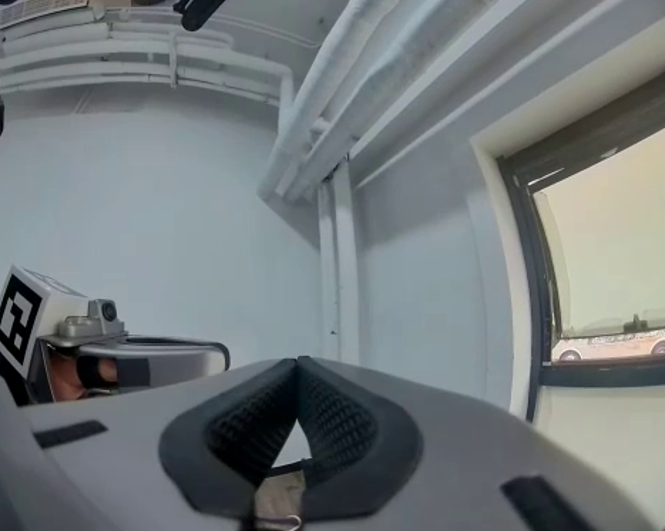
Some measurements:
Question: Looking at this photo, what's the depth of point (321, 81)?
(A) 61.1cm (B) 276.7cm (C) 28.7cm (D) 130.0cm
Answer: A

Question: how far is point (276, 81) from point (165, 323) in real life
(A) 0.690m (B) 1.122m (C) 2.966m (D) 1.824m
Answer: D

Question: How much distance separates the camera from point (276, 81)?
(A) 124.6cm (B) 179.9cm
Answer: A

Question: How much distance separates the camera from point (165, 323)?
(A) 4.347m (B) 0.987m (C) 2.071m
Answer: B

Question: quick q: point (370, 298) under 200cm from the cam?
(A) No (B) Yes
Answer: B

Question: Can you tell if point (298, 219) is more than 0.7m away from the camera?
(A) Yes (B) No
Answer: A

